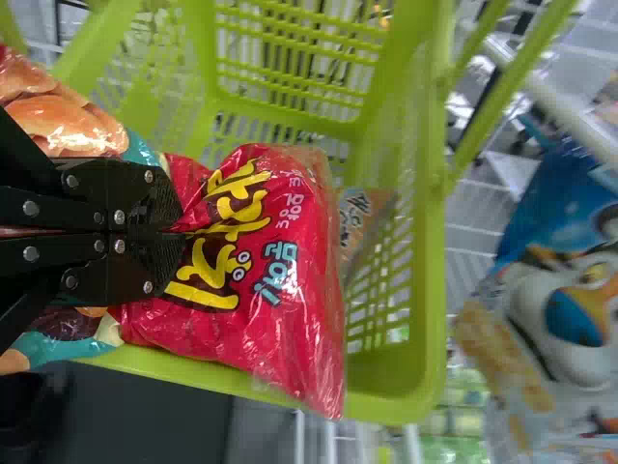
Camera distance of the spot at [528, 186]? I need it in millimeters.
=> Around 393 mm.
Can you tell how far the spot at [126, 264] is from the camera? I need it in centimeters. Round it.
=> Its depth is about 14 cm.
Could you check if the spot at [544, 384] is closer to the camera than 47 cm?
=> Yes
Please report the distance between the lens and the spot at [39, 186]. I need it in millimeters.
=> The camera is 111 mm from the spot at [39, 186].
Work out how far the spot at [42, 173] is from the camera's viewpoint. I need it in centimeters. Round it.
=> The camera is 11 cm from the spot at [42, 173].
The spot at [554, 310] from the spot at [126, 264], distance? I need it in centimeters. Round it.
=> Looks like 34 cm.
